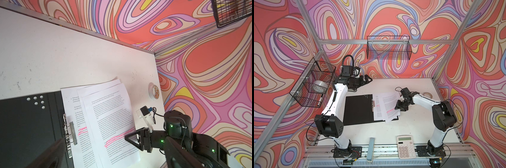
The gap from the gripper tips to the metal clip located at x=69, y=134 is around 28.7 cm.
